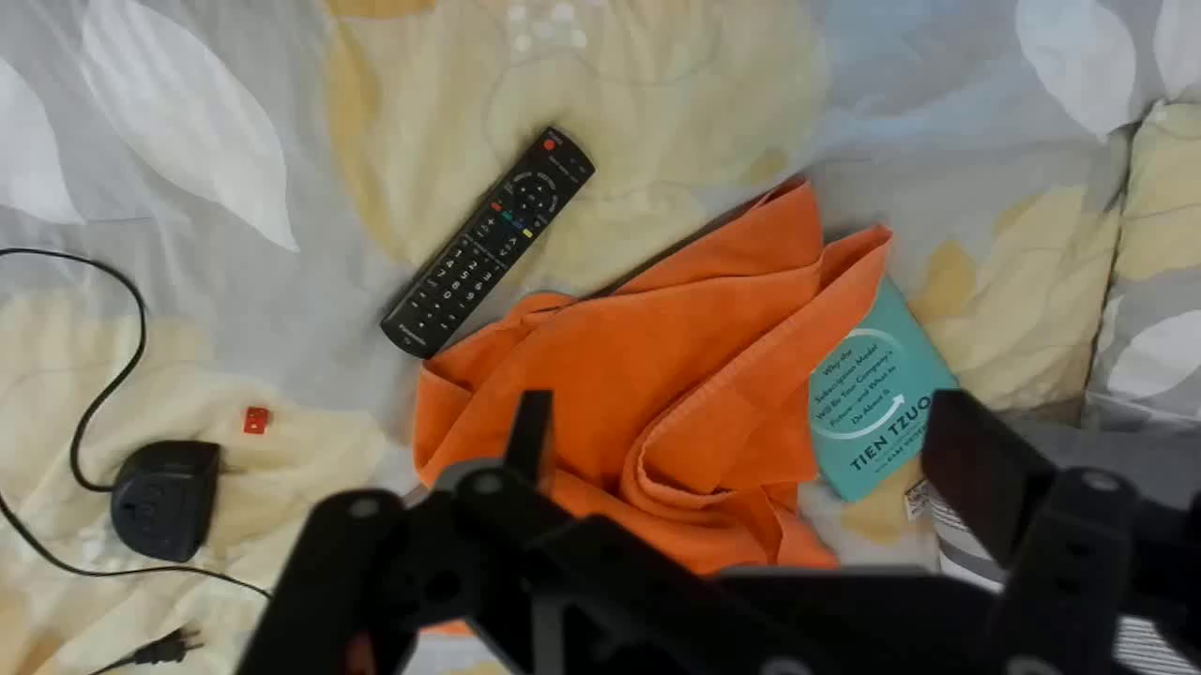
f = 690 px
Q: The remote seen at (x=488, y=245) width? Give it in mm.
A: 49mm
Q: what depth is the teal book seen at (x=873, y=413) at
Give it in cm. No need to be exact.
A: 65cm
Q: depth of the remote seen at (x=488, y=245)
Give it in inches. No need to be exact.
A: 21in
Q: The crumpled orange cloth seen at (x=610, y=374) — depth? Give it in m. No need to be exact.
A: 0.57m
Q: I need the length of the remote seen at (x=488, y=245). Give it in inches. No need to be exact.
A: 8in
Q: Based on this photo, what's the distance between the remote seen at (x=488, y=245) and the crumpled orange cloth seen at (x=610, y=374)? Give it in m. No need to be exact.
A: 0.14m
